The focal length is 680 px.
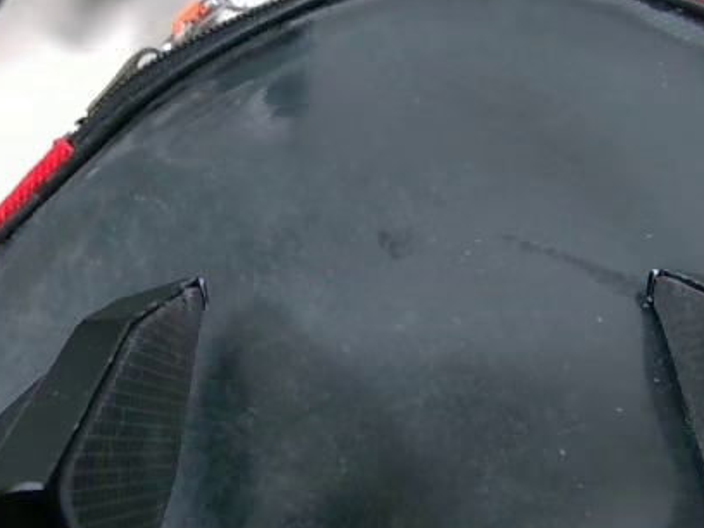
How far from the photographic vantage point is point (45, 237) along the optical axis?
0.384ft

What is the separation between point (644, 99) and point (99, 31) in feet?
0.42

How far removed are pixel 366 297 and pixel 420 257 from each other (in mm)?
11

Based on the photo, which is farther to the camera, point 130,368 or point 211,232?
point 211,232

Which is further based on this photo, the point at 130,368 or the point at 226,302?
the point at 226,302

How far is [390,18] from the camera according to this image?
133 mm

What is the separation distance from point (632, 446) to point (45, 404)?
0.08 meters

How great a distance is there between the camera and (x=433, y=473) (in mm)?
99

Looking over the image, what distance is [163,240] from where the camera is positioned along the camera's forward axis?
0.12m

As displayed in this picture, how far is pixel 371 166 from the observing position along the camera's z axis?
0.12 meters

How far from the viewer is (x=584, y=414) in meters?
0.10

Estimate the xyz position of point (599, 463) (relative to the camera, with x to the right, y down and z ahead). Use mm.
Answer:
(35, 28, 97)

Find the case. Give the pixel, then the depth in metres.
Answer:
(501, 276), 0.110 metres

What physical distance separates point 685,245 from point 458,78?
50 millimetres

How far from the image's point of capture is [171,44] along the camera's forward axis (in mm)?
158

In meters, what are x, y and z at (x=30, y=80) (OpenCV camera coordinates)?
(-0.078, -0.045, 0.164)

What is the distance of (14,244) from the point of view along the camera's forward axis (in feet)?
0.39
